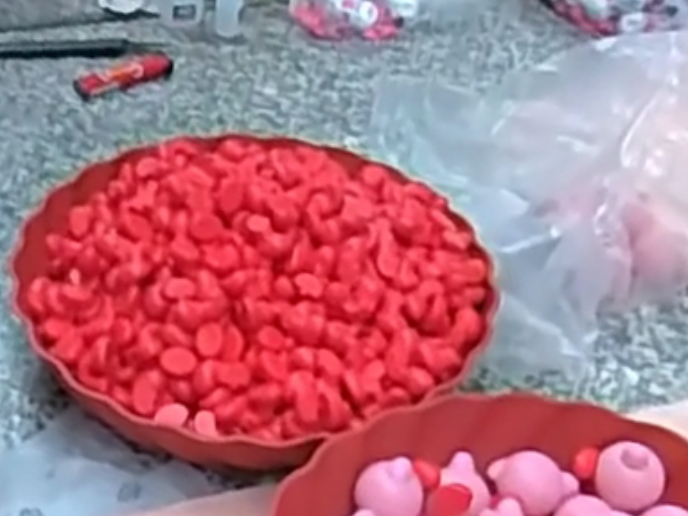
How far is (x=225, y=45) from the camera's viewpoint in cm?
87.9

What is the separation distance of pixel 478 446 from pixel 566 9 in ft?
1.74

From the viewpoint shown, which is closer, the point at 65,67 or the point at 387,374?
the point at 387,374

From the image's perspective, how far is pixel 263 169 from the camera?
0.62 m

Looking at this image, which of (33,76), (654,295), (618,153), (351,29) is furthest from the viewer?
(351,29)

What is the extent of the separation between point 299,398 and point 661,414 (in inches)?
8.16

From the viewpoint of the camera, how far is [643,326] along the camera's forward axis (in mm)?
661

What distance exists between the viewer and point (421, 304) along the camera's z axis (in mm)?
561

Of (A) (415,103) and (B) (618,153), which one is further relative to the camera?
(A) (415,103)

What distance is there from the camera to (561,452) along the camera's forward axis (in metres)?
0.53

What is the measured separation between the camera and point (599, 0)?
941 millimetres

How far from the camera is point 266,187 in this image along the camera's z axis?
1.934ft

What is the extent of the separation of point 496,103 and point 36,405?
1.039ft

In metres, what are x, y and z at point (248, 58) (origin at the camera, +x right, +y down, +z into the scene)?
(-0.073, -0.151, 0.871)

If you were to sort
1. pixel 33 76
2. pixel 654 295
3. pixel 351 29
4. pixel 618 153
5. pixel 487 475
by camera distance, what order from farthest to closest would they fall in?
pixel 351 29 > pixel 33 76 > pixel 654 295 > pixel 618 153 > pixel 487 475

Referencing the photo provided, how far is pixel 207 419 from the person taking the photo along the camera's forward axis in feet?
1.67

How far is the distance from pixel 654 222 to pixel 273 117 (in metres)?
0.27

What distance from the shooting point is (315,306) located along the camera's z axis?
0.55 meters

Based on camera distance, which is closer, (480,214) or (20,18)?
(480,214)

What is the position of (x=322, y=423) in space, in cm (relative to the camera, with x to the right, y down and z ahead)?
(-1.0, 7.2, 49.9)

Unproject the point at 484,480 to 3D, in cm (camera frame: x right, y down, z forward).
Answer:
(6.2, 10.0, 51.9)

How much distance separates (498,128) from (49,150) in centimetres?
29.1

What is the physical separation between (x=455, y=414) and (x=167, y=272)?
0.15m
